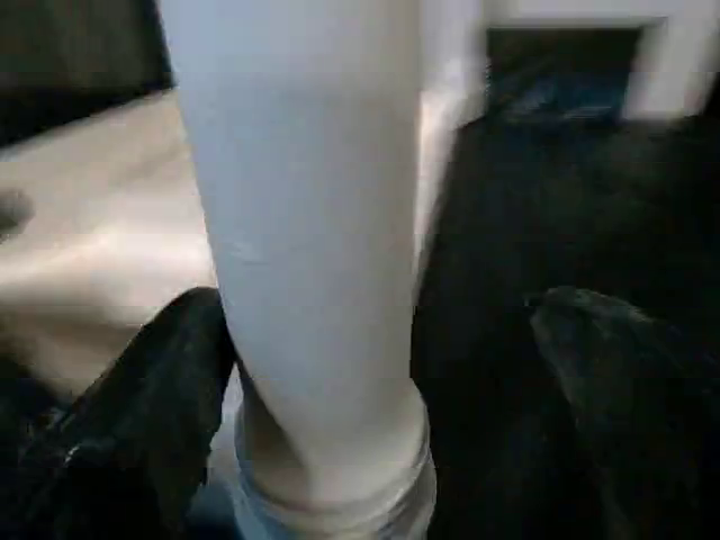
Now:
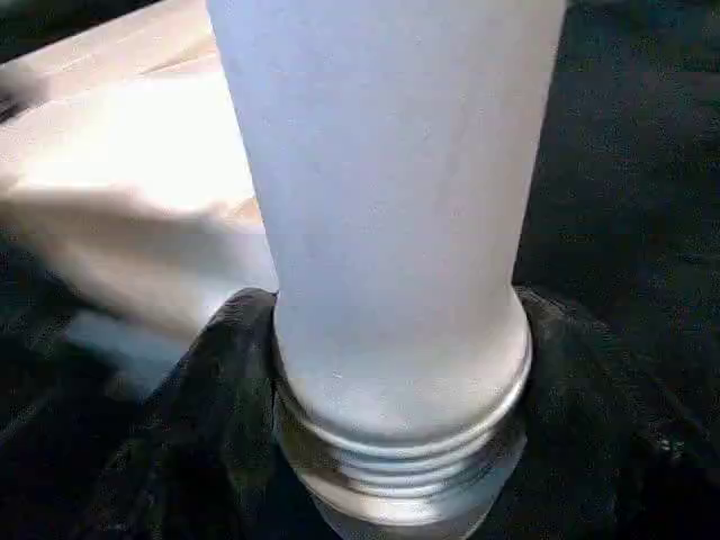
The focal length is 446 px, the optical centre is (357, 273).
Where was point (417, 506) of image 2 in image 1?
out of view
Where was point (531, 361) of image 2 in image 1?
[426, 441]
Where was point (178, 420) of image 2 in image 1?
on the gripper
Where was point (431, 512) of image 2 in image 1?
out of view
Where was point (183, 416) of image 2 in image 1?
on the gripper
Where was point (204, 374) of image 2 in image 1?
on the gripper
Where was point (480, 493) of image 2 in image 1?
out of view
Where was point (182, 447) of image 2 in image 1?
on the gripper
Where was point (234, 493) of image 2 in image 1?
on the gripper
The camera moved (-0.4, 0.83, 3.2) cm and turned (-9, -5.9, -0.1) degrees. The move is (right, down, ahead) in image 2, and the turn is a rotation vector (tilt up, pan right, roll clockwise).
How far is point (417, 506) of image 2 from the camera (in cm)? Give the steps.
Match in image 1: out of view, so can't triangulate
Estimated depth ~ 8.8 cm
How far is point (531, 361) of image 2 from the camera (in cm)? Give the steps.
Match in image 1: (426, 441)
Lens distortion: small
Corrected for the turn = (426, 441) rotated by (9, 5.9, 0.1) degrees = (470, 368)
Parallax in x = 470 - 531 = -61 px
Pixels from centre = 470 - 357 = 113 px
Depth = (focal length * move right - pixels from centre * move ahead) / parallax = (446 * (-0.4) - 113 * 3.2) / (-61) = (-178.4 - 361.6) / (-61) = -540 / (-61) = 8.9 cm
